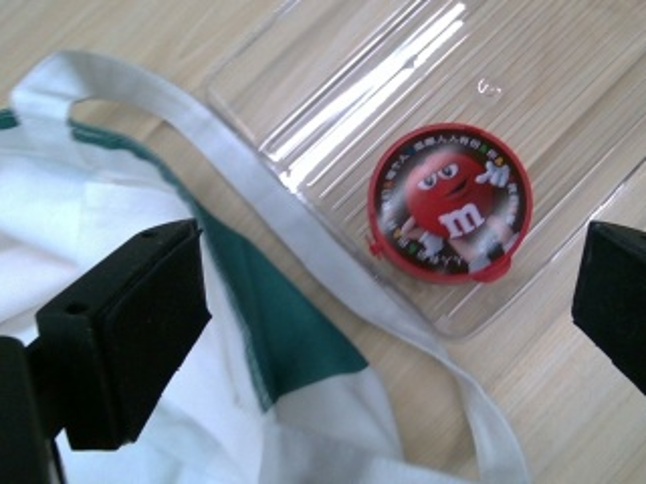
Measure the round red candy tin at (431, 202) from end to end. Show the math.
Real span ≈ 6.3 cm
Edges: (370, 202), (531, 202)
Span in the image = 531 − 370 = 161 px
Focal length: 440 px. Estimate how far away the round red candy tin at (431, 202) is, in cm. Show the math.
Depth = focal length × real span / span in the image = 440 × 6.3 / 161 = 17.2 cm
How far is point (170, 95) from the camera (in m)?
0.26
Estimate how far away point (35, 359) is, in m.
0.06
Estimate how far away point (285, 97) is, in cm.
27.1
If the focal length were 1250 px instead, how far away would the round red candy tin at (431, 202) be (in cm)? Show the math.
Depth = focal length × real span / span in the image = 1250 × 6.3 / 161 = 48.9 cm
